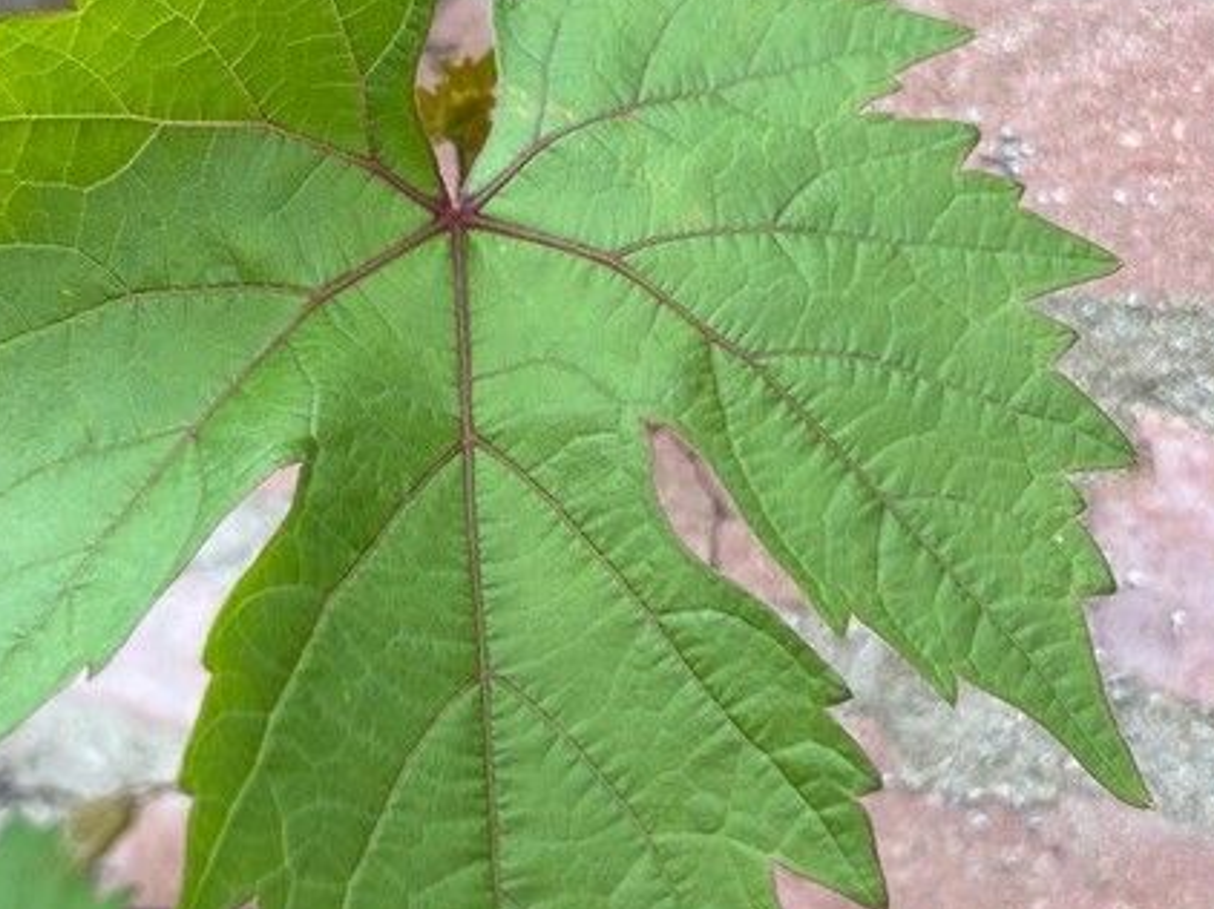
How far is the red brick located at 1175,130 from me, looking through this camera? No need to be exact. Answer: Roughly 53 centimetres
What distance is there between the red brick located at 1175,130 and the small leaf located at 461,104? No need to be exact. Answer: Roughly 13 centimetres
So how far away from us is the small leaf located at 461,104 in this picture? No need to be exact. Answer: Roughly 53 centimetres
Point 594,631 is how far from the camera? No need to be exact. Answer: Roughly 47 centimetres
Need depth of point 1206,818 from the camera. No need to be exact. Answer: Roughly 55 centimetres
